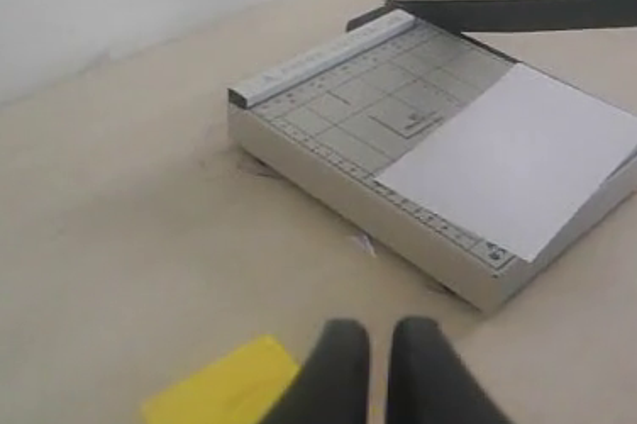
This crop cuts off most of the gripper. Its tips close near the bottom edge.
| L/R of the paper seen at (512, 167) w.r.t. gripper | right |
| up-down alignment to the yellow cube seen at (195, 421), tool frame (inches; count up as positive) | -5.2 |
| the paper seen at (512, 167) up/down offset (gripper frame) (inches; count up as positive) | -3.5 |
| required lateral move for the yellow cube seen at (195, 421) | left |
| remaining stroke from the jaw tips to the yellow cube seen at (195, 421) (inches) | 7.0 |
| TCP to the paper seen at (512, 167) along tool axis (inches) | 14.3 |
